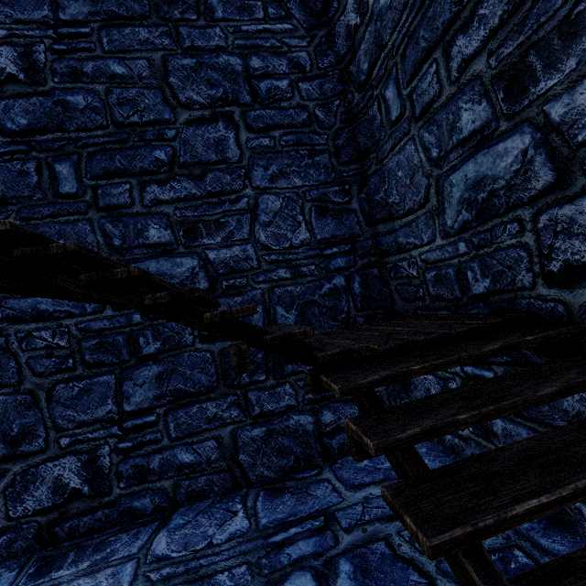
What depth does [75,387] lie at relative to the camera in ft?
11.4

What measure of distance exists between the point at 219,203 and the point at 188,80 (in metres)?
1.78

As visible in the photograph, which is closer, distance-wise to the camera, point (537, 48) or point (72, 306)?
point (537, 48)

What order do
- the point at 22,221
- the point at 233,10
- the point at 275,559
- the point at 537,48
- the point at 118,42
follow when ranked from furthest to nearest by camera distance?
the point at 233,10 → the point at 118,42 → the point at 22,221 → the point at 275,559 → the point at 537,48

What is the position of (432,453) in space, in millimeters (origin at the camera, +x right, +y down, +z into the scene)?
(1728, 1989, 3627)

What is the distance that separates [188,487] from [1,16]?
20.7ft

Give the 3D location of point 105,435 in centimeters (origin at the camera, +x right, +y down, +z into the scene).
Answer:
(-222, 169, 348)

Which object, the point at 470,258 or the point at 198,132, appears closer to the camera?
the point at 470,258

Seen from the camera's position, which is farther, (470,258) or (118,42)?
(118,42)

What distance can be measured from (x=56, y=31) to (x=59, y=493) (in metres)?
5.69

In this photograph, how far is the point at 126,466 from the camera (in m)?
3.49

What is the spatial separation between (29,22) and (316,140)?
12.9 ft

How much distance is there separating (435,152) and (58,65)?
4.75 m

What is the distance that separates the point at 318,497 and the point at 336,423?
93cm

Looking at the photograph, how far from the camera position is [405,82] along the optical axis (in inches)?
125

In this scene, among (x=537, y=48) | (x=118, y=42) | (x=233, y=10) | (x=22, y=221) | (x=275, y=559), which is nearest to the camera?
(x=537, y=48)

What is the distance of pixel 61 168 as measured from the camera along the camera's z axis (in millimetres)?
3654

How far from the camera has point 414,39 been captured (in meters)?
2.93

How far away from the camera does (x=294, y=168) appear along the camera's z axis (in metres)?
4.18

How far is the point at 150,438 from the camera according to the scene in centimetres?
356

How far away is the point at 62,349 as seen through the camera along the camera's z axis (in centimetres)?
348

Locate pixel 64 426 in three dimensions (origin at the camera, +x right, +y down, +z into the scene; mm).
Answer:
(-2663, 1553, 3416)

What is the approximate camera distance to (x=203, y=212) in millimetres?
3904
